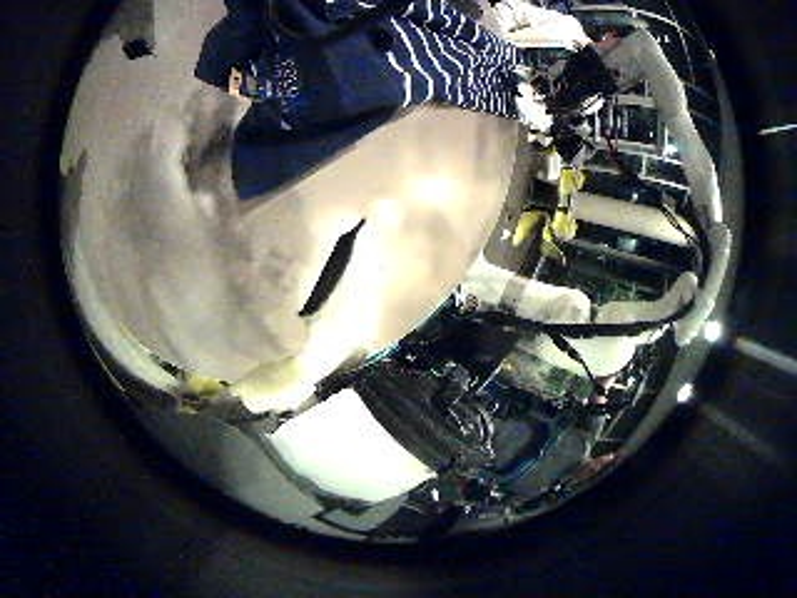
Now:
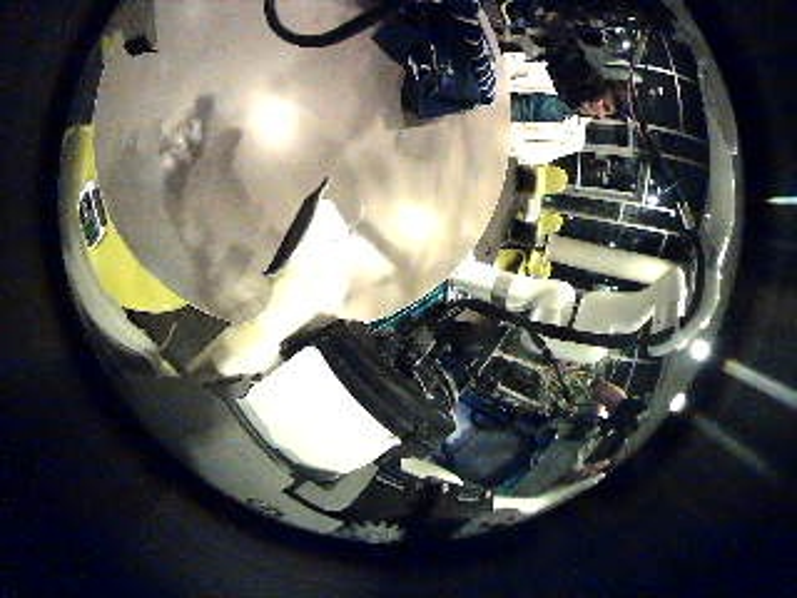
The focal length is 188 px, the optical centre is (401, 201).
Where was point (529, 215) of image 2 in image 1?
[550, 173]
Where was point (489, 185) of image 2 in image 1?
[493, 182]
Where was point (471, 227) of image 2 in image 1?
[473, 240]
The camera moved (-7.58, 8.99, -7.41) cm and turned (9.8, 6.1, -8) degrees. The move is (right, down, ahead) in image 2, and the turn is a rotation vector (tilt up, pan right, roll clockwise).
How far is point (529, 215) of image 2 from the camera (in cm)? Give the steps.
Same point in image 1: (550, 173)
Lens distortion: too large to triangulate
Estimated depth: about 331.8 cm
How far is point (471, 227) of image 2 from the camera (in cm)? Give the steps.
Same point in image 1: (473, 240)
Lens distortion: small
Corrected for the turn = (473, 240) rotated by (-9.8, -6.1, 8) degrees = (446, 282)
Shift in y = 282 - 227 = 55 px
Pixels from centre = 282 - 201 = 81 px
Depth = (focal length * move down - pixels from centre * move ahead) / shift = (188 * 8.99 - 81 * (-7.41)) / 55 = (1690.12 - (-600.21)) / 55 = 2290.33 / 55 = 41.6 cm
